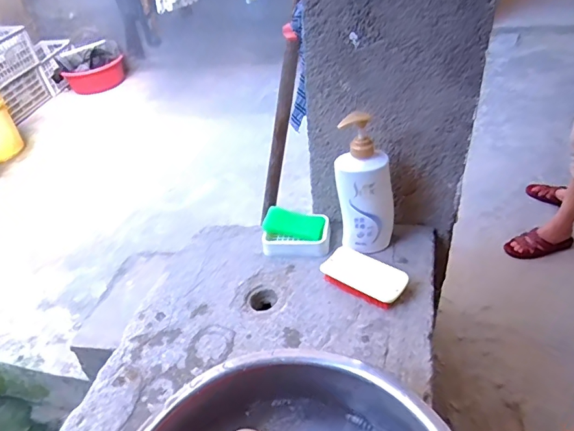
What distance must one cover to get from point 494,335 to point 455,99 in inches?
39.92

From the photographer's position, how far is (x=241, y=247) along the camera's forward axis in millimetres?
838

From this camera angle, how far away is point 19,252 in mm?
2049

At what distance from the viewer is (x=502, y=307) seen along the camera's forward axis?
1.54 meters

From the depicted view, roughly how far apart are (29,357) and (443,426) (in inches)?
61.23

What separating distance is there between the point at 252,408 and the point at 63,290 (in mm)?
1507

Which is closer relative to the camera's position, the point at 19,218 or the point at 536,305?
the point at 536,305

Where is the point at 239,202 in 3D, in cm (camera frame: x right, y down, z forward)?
(-20.0, -5.7, 193.0)

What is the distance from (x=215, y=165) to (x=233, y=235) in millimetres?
1466

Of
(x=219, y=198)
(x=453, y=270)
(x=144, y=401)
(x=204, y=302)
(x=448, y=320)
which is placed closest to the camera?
(x=144, y=401)

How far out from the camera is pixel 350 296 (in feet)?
2.37

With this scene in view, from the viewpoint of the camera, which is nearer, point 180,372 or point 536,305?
point 180,372

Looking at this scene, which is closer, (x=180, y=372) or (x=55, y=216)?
(x=180, y=372)

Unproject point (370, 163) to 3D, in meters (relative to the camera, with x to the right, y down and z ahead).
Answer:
(0.127, -0.078, 0.689)

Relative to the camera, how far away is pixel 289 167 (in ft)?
6.27

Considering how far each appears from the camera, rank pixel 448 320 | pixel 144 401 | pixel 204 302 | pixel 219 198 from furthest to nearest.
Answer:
pixel 219 198
pixel 448 320
pixel 204 302
pixel 144 401

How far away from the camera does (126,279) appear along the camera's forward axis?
95.7 centimetres

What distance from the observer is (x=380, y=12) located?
625 mm

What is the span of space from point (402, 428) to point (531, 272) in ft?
4.32

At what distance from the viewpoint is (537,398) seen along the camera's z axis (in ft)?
4.15

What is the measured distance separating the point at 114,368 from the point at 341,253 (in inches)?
15.74

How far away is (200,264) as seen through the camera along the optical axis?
830mm

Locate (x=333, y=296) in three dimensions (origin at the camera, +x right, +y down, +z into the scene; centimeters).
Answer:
(7.5, 13.0, 73.0)
